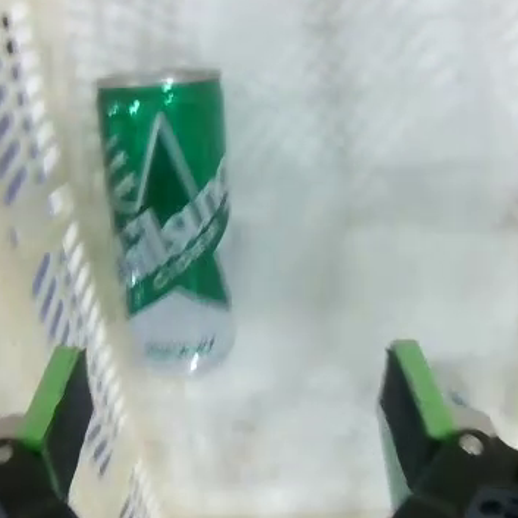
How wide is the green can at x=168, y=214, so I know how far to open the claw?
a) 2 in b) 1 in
a)
